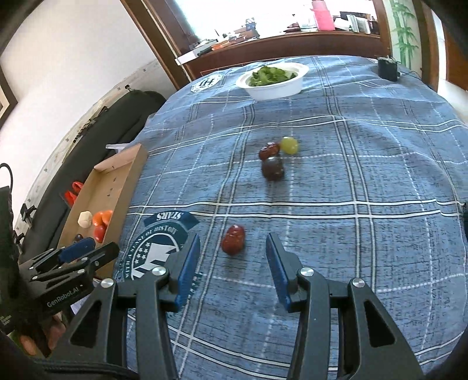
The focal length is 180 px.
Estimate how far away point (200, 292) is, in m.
0.156
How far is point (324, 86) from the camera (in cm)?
29.2
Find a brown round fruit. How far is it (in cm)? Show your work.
Location: (272, 149)
Opposite edges: (258, 155), (279, 145)
Apparent size = √((279 - 258)² + (155 - 145)²) = 23 px
Physical size ≈ 3.0 cm
Depth = focal length · physical size / apparent size = 180 · 3.0 / 23 = 23.5 cm
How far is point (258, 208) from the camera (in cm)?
19.1
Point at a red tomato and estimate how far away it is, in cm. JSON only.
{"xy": [99, 230], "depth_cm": 23.8}
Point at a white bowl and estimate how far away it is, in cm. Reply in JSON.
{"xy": [290, 87], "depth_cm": 26.9}
